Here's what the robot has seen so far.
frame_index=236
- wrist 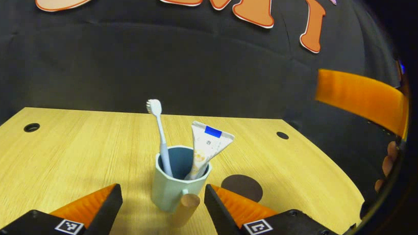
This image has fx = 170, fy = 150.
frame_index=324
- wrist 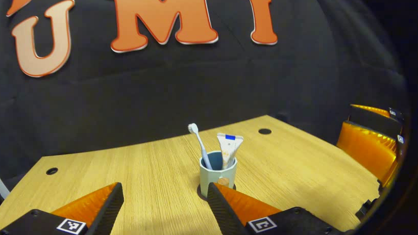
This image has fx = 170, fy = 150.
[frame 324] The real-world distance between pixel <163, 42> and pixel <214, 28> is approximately 20 cm.
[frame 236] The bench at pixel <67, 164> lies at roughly 26 cm from the camera.
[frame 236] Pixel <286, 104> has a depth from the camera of 75 cm.
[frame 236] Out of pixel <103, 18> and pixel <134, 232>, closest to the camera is pixel <134, 232>.
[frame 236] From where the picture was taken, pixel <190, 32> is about 46 cm away.
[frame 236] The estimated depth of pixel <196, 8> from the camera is 42 cm.
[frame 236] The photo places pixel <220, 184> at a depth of 34 cm.
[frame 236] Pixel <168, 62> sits 49 cm from the camera.
